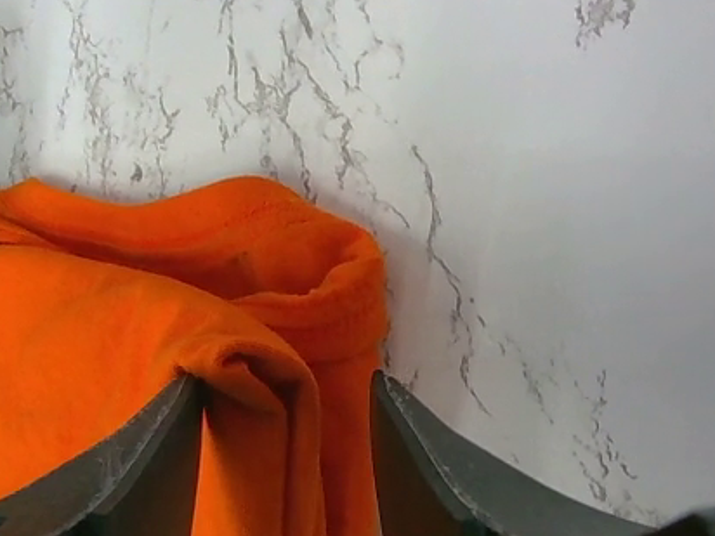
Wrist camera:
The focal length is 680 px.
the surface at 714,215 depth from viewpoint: 14.6 cm
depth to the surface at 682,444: 14.5 cm
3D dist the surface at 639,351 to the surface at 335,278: 7.0 cm
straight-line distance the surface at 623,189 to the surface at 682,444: 5.5 cm
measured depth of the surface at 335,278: 16.8 cm
